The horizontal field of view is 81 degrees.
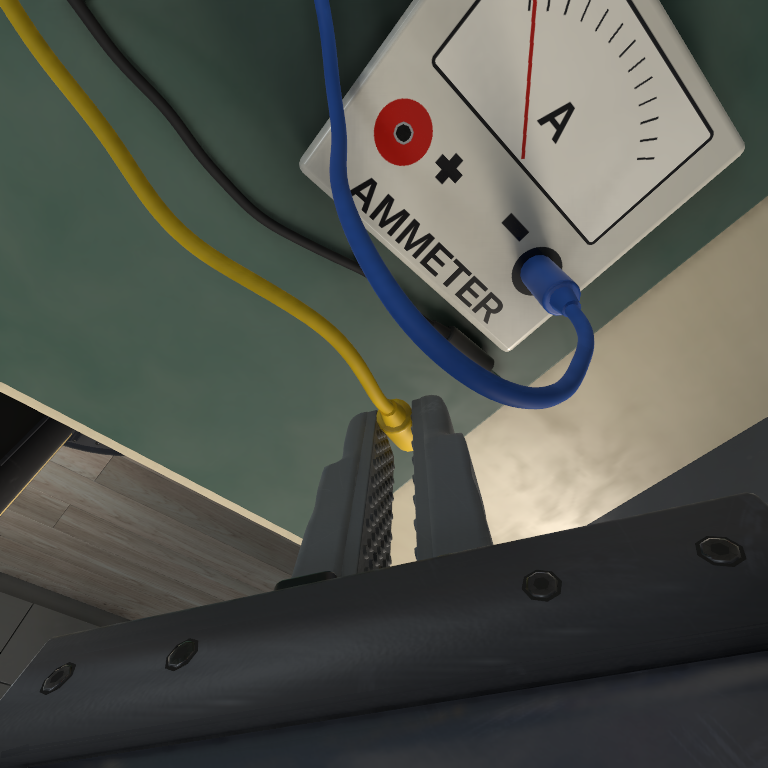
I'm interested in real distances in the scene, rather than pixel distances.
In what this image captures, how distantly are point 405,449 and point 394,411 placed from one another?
1.22 inches

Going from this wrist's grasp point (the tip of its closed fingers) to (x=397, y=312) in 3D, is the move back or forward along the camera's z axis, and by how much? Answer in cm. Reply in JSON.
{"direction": "back", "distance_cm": 8.2}

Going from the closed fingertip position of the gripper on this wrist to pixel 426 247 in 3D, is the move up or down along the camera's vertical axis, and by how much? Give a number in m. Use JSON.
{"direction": "up", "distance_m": 0.063}

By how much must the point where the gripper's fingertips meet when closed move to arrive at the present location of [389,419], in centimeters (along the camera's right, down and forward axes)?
(-0.5, -0.5, -1.7)

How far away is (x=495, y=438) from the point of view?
250mm

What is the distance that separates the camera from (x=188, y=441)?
9.33 inches

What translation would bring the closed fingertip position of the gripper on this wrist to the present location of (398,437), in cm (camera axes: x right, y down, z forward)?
(-0.2, 0.2, -0.8)

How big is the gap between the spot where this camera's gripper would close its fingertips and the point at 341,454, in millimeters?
96

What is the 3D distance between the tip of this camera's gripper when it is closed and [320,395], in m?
0.078

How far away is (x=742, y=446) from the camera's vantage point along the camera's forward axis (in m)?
0.671

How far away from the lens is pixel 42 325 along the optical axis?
7.85 inches

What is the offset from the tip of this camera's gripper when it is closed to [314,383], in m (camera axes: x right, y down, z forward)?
(-0.040, -0.016, 0.063)

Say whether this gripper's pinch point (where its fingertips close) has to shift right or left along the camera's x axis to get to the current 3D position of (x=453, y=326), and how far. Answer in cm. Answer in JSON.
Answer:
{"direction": "right", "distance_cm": 2.4}

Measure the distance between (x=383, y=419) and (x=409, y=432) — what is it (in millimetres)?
11

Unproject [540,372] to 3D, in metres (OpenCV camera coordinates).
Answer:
(0.075, -0.006, 0.217)

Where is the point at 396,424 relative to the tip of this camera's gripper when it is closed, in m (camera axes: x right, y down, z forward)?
(-0.002, -0.003, -0.014)

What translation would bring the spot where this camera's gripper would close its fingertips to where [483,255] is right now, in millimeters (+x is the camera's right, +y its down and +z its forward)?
(29, -61, 4)

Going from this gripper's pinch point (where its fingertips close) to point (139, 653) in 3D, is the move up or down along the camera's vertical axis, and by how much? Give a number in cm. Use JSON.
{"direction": "down", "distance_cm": 2.4}

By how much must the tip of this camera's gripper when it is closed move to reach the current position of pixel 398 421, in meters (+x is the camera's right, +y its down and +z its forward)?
(-0.002, -0.004, -0.015)
